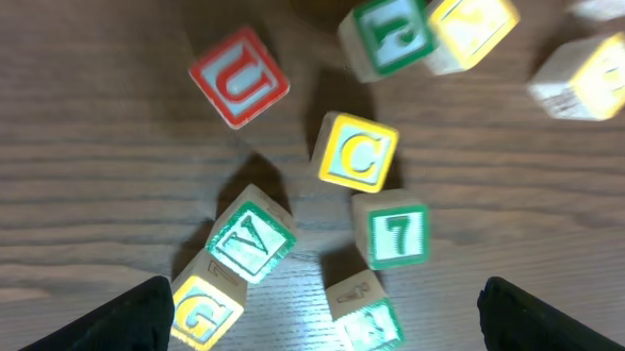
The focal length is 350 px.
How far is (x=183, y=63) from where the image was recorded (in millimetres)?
164

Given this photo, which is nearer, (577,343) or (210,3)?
(577,343)

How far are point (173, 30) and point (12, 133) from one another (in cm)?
8.8

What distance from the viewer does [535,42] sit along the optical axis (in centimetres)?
18.2

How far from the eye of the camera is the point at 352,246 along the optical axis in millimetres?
194

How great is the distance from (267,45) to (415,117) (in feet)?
0.277

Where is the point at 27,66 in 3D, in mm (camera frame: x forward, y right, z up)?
(157, -127, 49)

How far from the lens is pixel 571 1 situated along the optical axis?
0.591ft

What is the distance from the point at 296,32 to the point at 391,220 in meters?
0.101

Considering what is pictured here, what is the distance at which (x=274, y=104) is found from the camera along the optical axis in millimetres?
173

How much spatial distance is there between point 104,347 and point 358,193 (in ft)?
0.450

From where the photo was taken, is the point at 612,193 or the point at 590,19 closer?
the point at 590,19

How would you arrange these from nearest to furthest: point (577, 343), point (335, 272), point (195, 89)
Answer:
point (577, 343), point (195, 89), point (335, 272)

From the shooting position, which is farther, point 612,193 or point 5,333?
point 612,193

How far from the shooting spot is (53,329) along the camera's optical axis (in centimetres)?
18.3

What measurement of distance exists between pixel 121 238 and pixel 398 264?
13.9 cm

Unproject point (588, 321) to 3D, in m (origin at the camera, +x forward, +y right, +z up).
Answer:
(0.226, 0.187, -0.099)

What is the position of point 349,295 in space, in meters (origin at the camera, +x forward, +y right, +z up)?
(0.182, 0.020, -0.063)

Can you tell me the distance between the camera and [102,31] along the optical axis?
0.158 m

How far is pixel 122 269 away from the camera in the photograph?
181 mm

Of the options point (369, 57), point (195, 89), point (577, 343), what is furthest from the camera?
point (195, 89)

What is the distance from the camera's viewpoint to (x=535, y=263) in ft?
0.693

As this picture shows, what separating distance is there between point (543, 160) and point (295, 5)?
16.4cm
